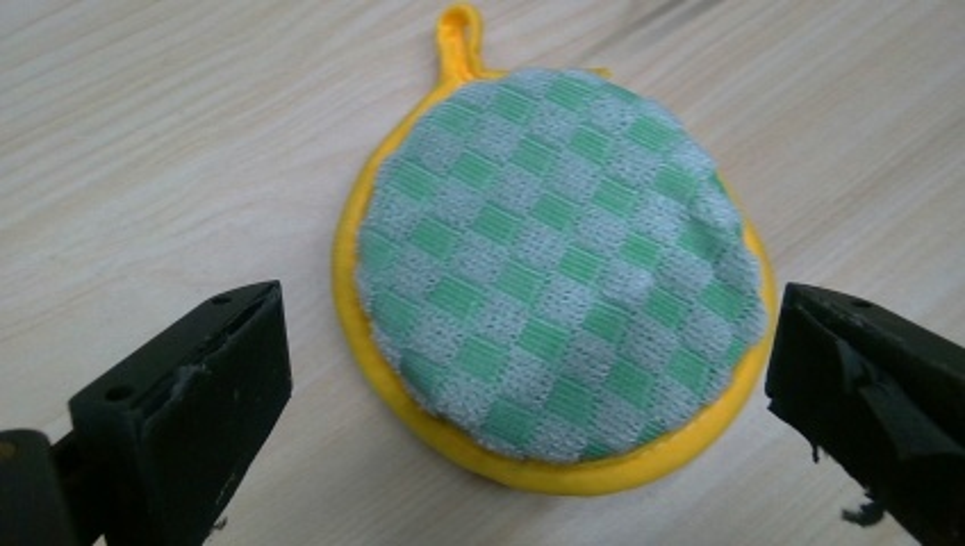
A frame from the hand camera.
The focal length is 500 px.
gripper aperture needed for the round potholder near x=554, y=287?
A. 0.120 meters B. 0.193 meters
A
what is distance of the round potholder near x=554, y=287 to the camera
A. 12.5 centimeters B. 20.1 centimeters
A
